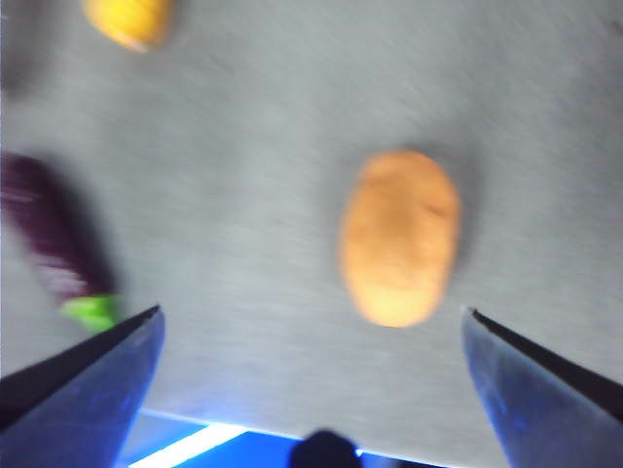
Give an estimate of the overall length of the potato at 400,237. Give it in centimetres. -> about 9.3 centimetres
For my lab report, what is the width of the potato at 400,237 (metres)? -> about 0.062 metres
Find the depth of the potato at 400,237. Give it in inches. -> about 8.5 inches
